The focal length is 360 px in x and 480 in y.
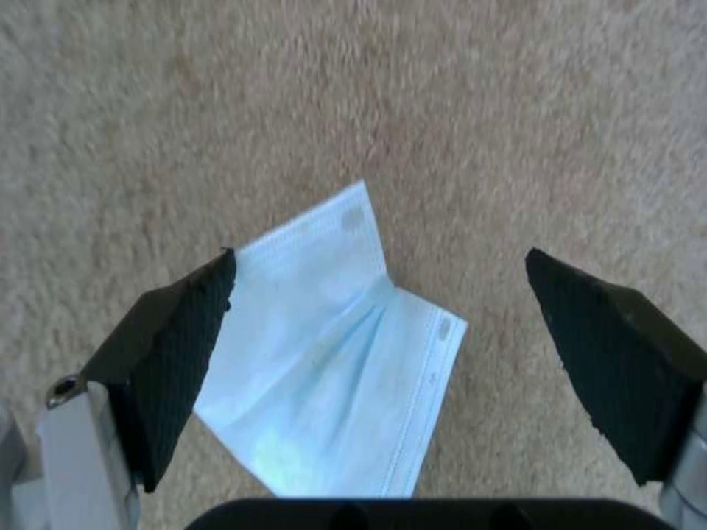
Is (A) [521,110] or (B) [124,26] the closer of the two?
(B) [124,26]

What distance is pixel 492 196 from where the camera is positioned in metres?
0.16

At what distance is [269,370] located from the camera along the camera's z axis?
143 millimetres

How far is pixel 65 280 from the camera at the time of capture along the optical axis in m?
0.13

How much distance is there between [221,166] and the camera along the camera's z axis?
14.0 centimetres

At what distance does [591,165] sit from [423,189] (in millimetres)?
86

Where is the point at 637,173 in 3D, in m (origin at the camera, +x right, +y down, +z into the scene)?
(0.140, -0.034, 0.174)

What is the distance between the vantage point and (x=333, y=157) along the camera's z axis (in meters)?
0.15

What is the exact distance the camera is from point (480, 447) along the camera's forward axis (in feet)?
0.53

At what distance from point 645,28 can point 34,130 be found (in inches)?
10.57

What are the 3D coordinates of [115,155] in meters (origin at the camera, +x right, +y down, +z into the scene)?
(-0.090, -0.031, 0.134)

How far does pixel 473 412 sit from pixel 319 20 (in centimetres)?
14.4

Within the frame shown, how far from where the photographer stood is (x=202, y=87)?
13.8cm

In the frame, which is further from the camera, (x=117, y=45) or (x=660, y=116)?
(x=660, y=116)

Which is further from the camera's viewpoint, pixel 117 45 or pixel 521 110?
pixel 521 110

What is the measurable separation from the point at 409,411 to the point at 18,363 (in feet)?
0.49

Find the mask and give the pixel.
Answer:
[331, 361]

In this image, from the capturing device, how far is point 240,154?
0.14 meters
